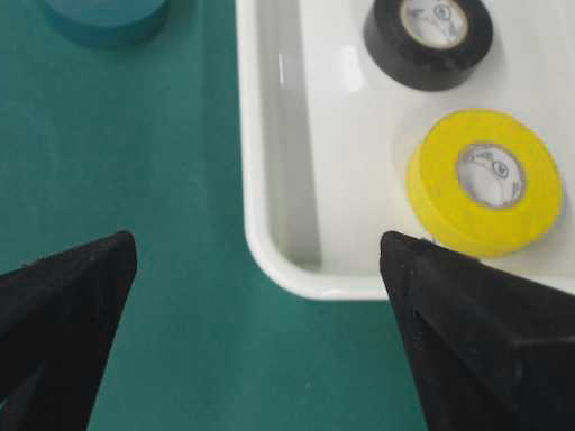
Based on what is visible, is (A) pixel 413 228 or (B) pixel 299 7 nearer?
(A) pixel 413 228

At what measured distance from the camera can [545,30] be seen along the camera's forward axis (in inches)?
16.66

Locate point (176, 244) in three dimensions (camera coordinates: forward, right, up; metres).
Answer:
(0.328, -0.050, -0.013)

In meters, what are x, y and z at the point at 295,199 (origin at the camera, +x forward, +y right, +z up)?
(0.347, 0.004, 0.008)

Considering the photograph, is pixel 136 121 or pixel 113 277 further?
pixel 136 121

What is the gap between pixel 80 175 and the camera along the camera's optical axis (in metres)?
0.332

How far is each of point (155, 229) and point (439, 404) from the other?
0.225m

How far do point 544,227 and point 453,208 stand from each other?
0.046 meters

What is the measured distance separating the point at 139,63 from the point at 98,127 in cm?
4.2

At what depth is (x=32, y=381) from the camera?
12.2 cm

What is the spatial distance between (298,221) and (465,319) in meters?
0.239

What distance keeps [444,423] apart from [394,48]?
11.03 inches

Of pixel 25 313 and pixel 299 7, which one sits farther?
pixel 299 7

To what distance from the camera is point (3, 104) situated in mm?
338

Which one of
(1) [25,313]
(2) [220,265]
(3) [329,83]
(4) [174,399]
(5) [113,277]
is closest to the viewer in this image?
(1) [25,313]

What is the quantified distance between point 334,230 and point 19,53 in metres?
0.174

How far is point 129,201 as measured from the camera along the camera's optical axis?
332 millimetres

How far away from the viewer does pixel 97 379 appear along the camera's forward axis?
132 millimetres

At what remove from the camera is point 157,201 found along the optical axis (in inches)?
13.17

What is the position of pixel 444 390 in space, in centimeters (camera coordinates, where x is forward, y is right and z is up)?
(12.3, 2.6, -2.9)

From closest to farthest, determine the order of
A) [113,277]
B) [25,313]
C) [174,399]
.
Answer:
1. [25,313]
2. [113,277]
3. [174,399]

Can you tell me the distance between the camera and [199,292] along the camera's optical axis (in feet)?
1.054

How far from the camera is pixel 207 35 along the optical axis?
37.7cm
